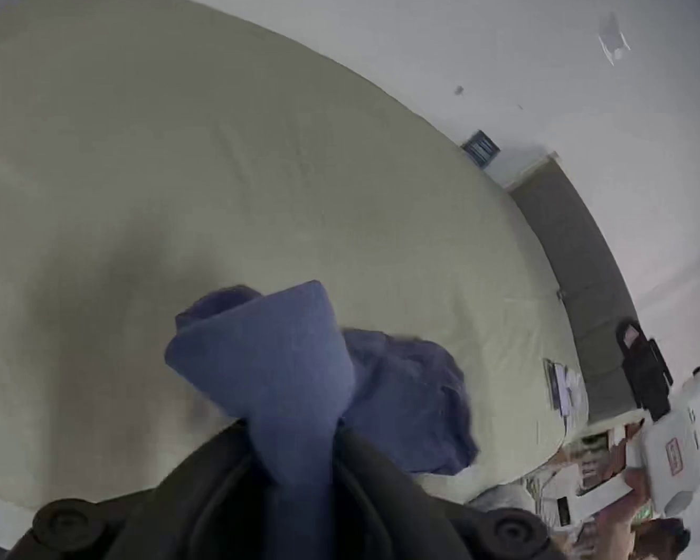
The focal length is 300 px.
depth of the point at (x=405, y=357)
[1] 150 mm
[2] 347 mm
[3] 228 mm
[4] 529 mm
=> 2
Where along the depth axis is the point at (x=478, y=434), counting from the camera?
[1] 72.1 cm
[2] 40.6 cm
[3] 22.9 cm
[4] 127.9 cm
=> 2
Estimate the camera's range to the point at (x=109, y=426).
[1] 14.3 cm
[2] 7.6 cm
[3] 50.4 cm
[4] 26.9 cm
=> 1
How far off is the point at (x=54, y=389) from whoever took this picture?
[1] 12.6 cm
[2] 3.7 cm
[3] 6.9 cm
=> 1
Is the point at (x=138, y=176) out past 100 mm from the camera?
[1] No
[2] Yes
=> 2
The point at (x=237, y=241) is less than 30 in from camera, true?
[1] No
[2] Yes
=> 2
